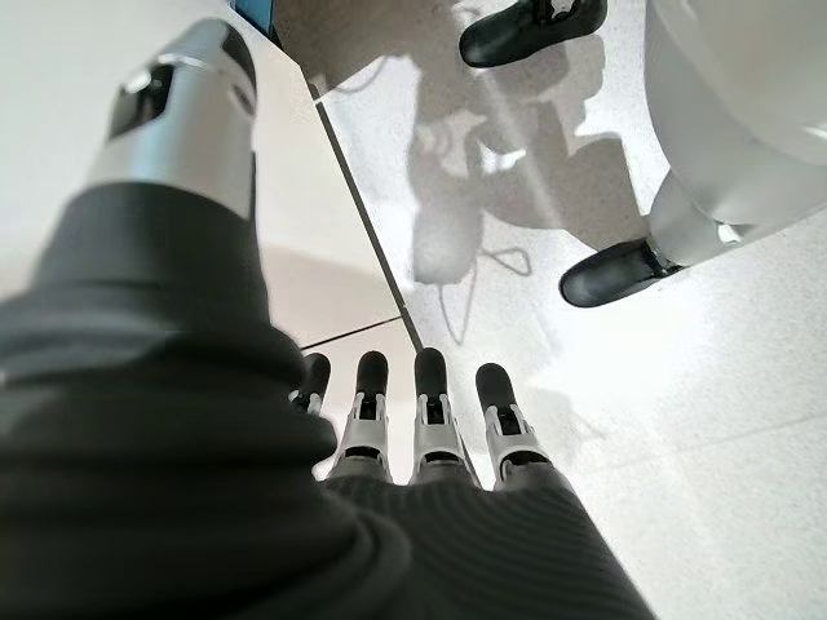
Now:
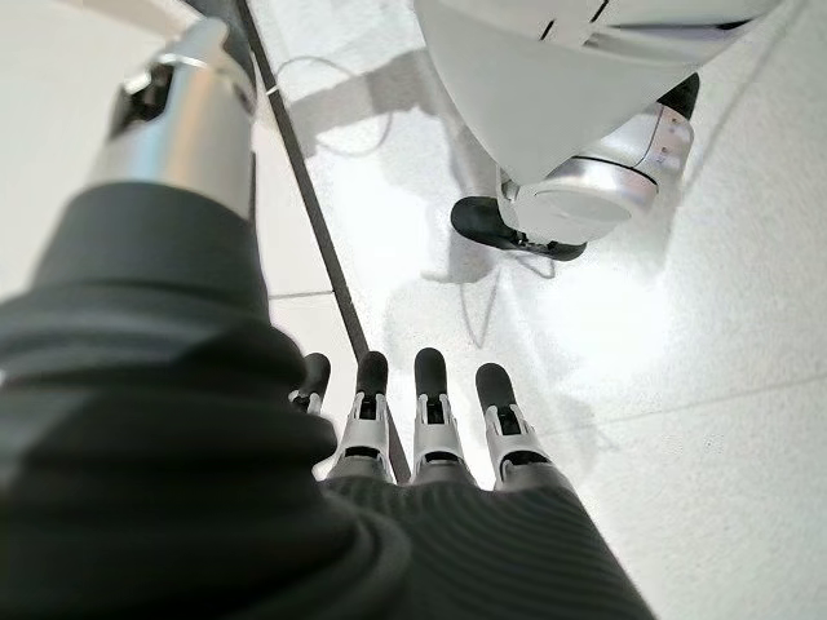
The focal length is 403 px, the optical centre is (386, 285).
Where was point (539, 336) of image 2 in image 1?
[631, 353]
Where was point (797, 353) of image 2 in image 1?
out of view
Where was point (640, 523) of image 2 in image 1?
[755, 548]
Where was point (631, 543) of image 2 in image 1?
[746, 570]
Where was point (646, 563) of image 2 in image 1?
[763, 590]
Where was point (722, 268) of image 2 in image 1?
out of view
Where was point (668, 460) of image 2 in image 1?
[783, 479]
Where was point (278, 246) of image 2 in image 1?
[353, 272]
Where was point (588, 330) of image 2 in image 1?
[686, 343]
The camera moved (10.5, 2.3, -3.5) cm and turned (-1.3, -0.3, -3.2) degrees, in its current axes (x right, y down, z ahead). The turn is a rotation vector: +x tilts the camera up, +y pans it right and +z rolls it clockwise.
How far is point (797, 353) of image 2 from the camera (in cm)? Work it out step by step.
Match in image 1: out of view, so can't triangulate
Depth ≈ 50.9 cm
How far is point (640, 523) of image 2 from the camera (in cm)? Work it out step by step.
Match in image 1: (755, 548)
Lens distortion: too large to triangulate
Depth ≈ 56.7 cm
